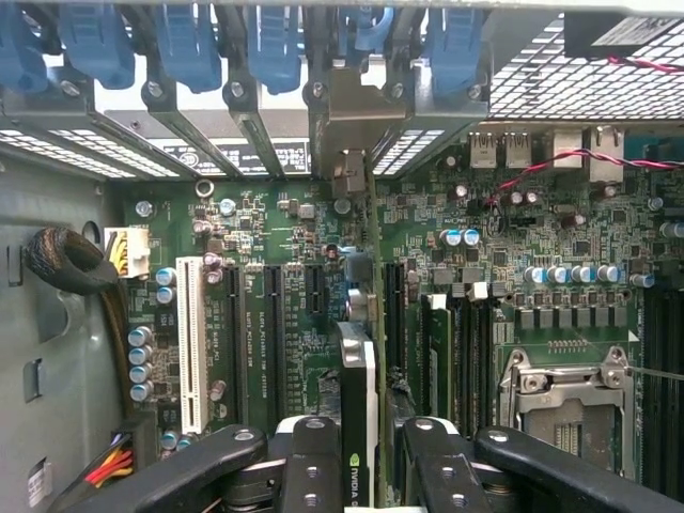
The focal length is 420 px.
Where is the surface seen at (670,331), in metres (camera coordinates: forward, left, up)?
(0.229, -0.181, -0.039)

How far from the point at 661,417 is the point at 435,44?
0.247 metres

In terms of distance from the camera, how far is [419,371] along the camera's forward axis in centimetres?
22.1

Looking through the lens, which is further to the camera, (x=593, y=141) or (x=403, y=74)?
(x=593, y=141)

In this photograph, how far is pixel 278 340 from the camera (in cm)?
21.6

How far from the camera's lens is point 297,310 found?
0.218 meters

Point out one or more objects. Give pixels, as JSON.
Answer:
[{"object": "gpu", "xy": [356, 362]}]

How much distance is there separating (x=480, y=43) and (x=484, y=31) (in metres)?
0.012

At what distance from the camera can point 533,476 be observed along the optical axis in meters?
0.089

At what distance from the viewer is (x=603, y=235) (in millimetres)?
226

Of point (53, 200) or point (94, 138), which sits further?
point (53, 200)

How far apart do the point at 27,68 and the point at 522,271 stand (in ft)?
0.714

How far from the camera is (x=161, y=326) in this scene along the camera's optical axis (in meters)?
0.213

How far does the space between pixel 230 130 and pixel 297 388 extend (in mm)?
139

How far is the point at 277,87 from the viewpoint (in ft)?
0.334

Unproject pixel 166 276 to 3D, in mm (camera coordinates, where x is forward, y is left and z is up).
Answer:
(207, 86, -7)

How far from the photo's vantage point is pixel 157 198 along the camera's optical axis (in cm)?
21.2

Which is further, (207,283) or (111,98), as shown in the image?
(207,283)
